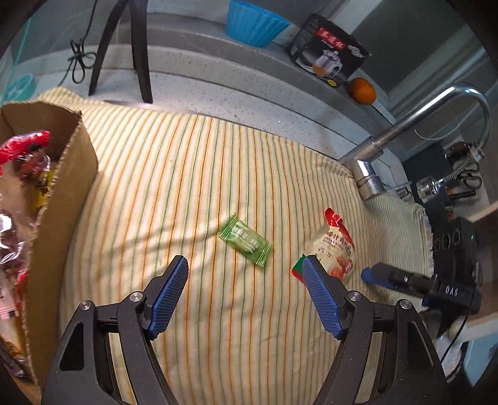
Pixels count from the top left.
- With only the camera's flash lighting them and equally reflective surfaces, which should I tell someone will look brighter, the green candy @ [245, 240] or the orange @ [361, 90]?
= the green candy
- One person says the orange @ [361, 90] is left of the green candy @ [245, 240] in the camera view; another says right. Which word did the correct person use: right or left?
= right
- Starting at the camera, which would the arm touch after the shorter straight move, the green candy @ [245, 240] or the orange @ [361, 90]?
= the green candy
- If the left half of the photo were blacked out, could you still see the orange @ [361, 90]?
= yes
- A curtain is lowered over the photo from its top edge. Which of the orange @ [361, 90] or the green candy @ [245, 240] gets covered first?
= the orange
